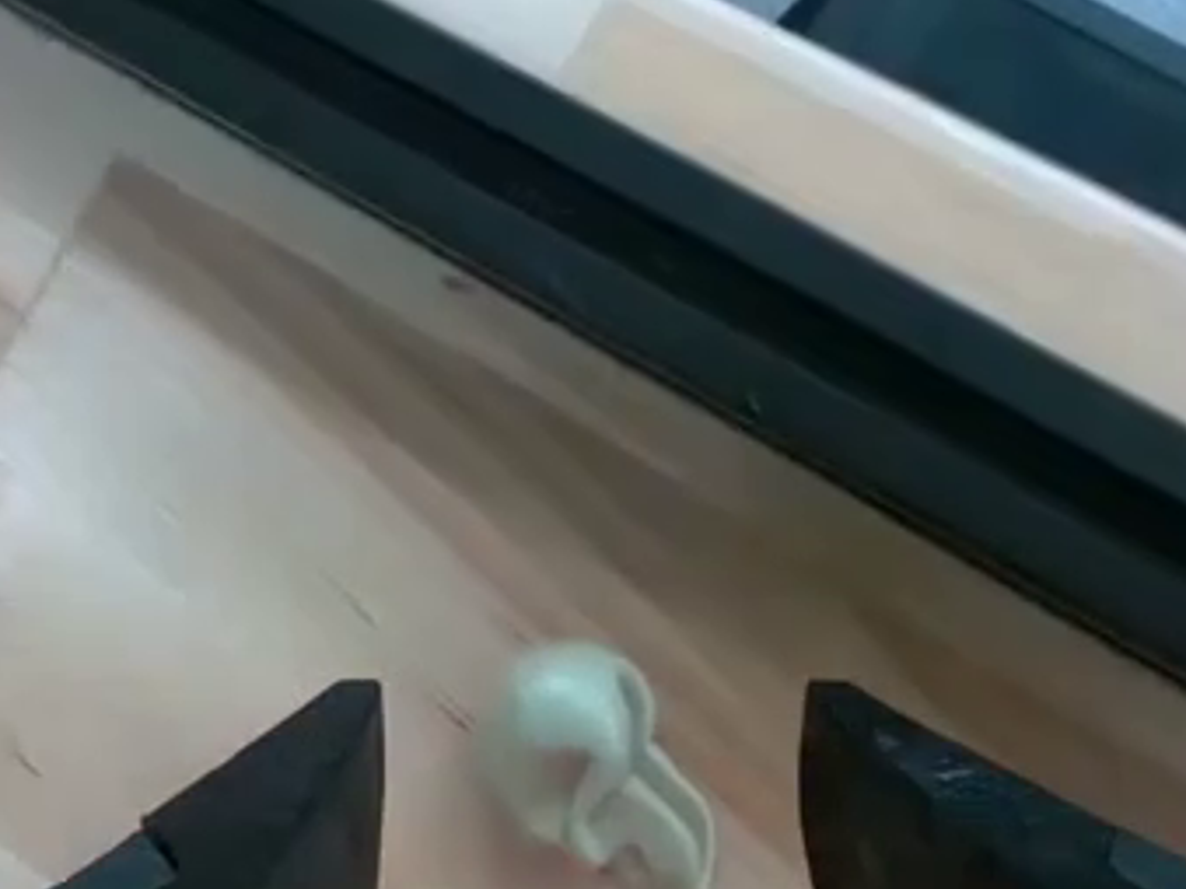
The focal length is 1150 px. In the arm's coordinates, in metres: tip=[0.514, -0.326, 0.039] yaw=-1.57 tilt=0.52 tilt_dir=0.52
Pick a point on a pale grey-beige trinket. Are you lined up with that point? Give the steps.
Pale grey-beige trinket: at (586, 771)
Where the gripper would land: (649, 739)
Offset right in the picture ~ -0.007 m
Offset up in the picture ~ -0.004 m
Picture right, in the arm's axes = (cos(yaw), sin(yaw)) = (cos(-1.57), sin(-1.57)) = (0.001, -1.000)
Picture up, in the arm's axes = (-sin(yaw), cos(yaw)) = (1.000, 0.001)
Move = offset right * picture right + offset up * picture up = -0.007 * (0.001, -1.000) + (-0.004) * (1.000, 0.001) = (-0.004, 0.007) m
New position = tip + move = (0.514, -0.326) + (-0.004, 0.007) = (0.510, -0.319) m
Distance to move = sqrt((-0.004)**2 + 0.007**2) = 0.008 m
Lined up (within 0.02 m)? 0.008 < 0.02, so yes
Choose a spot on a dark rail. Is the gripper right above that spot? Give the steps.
Dark rail: at (865, 281)
Where the gripper would land: (649, 739)
Offset right in the picture ~ 0.023 m
Offset up in the picture ~ 0.045 m
Picture right, in the arm's axes = (cos(yaw), sin(yaw)) = (cos(-1.57), sin(-1.57)) = (0.001, -1.000)
Picture up, in the arm's axes = (-sin(yaw), cos(yaw)) = (1.000, 0.001)
Move = offset right * picture right + offset up * picture up = 0.023 * (0.001, -1.000) + 0.045 * (1.000, 0.001) = (0.045, -0.023) m
New position = tip + move = (0.514, -0.326) + (0.045, -0.023) = (0.559, -0.349) m
Distance to move = sqrt(0.045**2 + (-0.023)**2) = 0.051 m
Lined up (within 0.02 m)? 0.051 >= 0.02, so no
